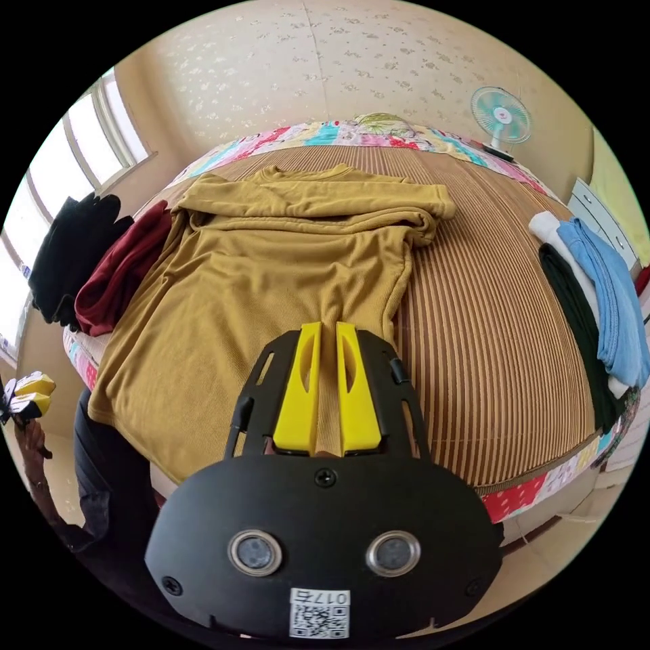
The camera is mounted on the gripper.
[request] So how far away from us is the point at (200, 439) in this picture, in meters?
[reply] ~0.131 m
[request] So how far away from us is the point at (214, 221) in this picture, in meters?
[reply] ~0.266 m
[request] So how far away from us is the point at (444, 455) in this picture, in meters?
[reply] ~0.117 m
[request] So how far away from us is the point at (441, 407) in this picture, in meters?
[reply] ~0.135 m
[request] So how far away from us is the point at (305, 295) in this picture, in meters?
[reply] ~0.188 m
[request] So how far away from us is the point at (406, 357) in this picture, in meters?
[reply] ~0.157 m
